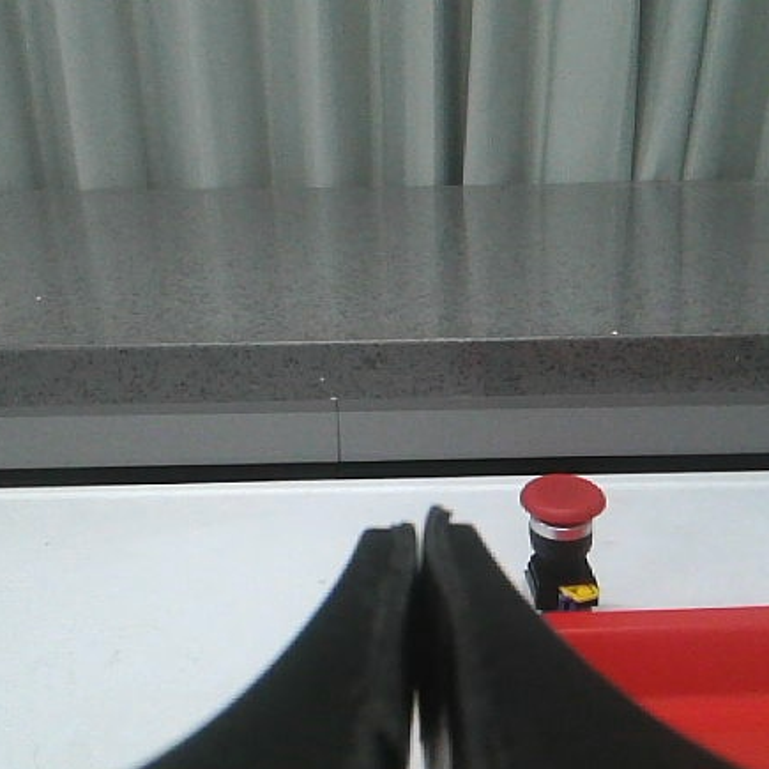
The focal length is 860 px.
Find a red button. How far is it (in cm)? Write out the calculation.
Pixel: (559, 499)
Edge pixels: (520, 500), (605, 500)
Apparent size = 605 - 520 = 85 px
True size ~ 3.8 cm
Distance = focal length * true size / apparent size = 860 * 3.8 / 85 = 38.4 cm
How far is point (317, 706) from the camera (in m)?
0.072
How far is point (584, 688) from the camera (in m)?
0.075
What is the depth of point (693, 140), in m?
1.033
